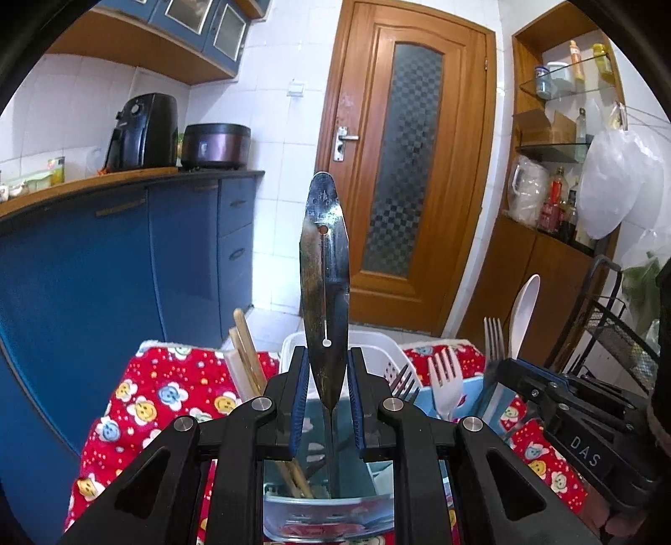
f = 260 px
closer one (point (162, 405), point (462, 281)):
point (162, 405)
farther from camera (point (332, 253) vs point (303, 195)):
point (303, 195)
point (303, 195)–point (162, 405) distance:
45.4 inches
depth of point (237, 240):
44.0 inches
point (214, 173) depth estimate:
29.2 inches
point (364, 441) distance to camera:
2.5 inches
point-to-point distance point (364, 441)–point (214, 173):
35.1 inches
true distance point (462, 281) to point (237, 240):
46.7 inches
